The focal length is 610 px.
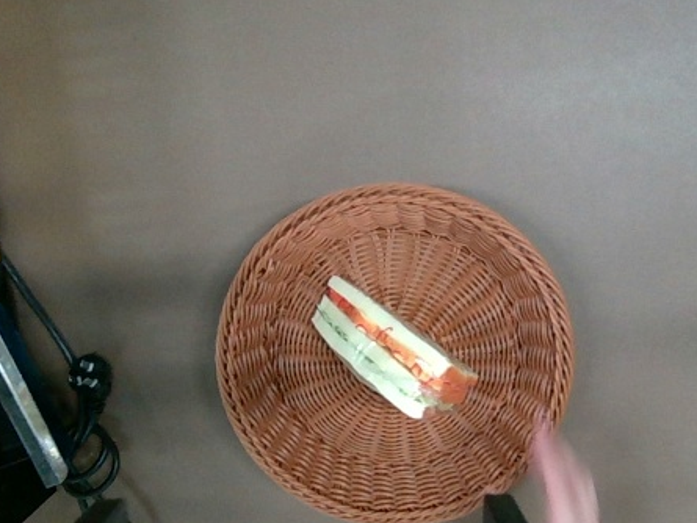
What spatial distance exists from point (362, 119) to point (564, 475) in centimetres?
33.1

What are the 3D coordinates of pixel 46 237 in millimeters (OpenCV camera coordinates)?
(-272, -21, 566)

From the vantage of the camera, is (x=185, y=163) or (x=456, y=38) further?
(x=185, y=163)

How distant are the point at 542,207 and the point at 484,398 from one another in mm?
175

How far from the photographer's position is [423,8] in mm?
502

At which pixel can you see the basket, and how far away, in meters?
(285, 423), 0.542 meters

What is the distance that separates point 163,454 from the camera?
1.924ft

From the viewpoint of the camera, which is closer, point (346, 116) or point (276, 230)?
point (276, 230)

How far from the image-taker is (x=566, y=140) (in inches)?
19.84

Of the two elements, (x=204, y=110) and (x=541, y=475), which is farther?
(x=204, y=110)

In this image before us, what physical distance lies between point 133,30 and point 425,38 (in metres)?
0.24

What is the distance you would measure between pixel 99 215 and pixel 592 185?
43.1 cm

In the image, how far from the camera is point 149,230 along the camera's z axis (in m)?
0.55

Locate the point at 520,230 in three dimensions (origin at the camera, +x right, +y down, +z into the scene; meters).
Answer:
(0.149, -0.026, 0.519)

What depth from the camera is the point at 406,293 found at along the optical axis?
524 mm

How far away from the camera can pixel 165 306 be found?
0.56 meters

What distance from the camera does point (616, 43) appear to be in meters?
0.49

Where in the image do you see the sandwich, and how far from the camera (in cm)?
(390,348), 45.2 cm

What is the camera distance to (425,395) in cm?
41.8
